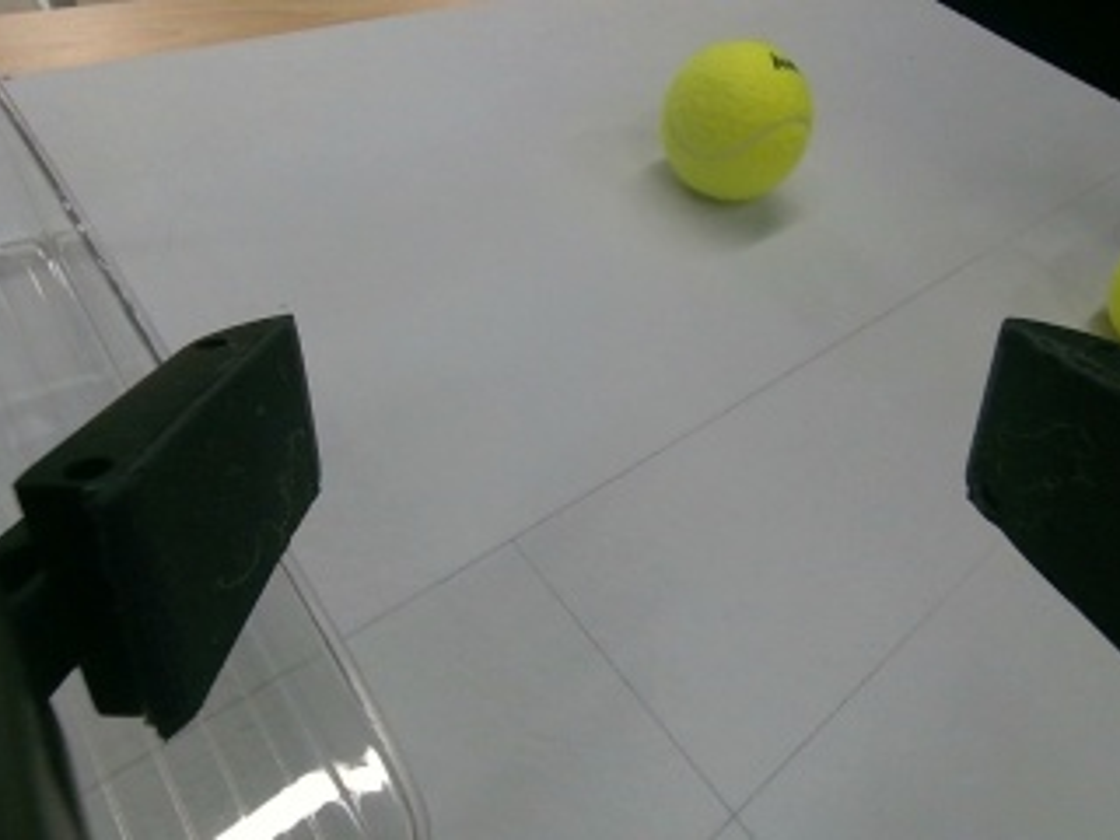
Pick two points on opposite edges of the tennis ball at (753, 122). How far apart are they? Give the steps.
Physical span ≈ 6.1 cm
Opposite edges: (663, 122), (810, 122)
Apparent span = 810 - 663 = 147 px
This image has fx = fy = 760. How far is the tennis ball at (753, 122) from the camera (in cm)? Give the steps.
Distance = focal length · physical span / apparent span = 760 · 6.1 / 147 = 31.5 cm
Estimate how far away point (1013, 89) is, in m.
0.51
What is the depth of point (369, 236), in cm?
28.8
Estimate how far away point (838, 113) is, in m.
0.43
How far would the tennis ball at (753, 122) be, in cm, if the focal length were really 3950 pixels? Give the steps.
Distance = focal length · physical span / apparent span = 3950 · 6.1 / 147 = 163.9 cm
